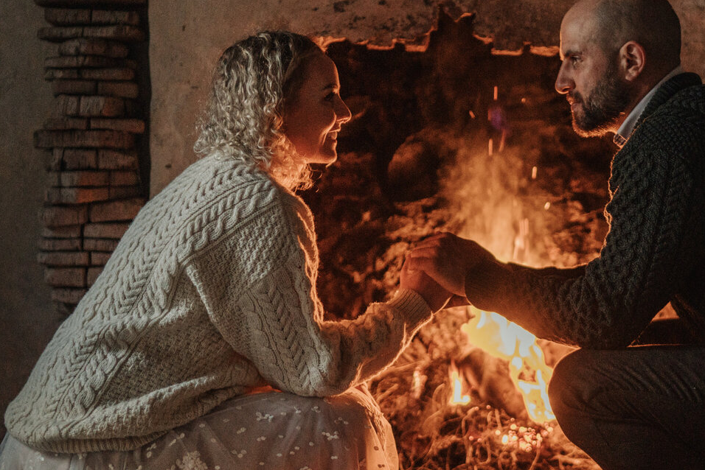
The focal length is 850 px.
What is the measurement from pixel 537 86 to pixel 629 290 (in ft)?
4.74

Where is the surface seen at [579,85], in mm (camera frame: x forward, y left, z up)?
(2598, -707, 466)

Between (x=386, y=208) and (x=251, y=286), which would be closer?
(x=251, y=286)

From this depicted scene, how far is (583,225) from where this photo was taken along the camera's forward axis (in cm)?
349

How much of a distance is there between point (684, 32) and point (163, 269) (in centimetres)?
233

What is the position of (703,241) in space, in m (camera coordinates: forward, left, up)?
(2.14, -0.91, -0.02)

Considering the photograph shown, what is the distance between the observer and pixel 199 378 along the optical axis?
90.0 inches

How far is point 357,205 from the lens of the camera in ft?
11.3

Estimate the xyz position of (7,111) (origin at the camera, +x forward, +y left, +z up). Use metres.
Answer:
(4.02, 1.56, 0.56)

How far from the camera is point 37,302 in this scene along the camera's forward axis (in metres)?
4.06

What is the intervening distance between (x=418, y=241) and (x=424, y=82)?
2.16 ft

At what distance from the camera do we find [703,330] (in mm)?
2418

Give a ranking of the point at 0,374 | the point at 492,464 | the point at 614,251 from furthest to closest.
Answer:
the point at 0,374, the point at 492,464, the point at 614,251

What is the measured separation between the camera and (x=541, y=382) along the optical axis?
354cm

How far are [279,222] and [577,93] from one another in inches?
41.4

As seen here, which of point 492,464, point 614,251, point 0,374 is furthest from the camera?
point 0,374

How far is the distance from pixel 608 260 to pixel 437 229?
1.37 meters

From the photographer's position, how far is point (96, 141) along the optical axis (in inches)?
150

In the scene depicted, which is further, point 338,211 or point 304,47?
point 338,211

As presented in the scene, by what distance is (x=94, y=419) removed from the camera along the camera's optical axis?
7.26 ft

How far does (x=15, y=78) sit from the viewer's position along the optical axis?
4006 millimetres

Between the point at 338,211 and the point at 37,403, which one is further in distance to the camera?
the point at 338,211

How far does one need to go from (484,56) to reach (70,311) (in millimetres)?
2192
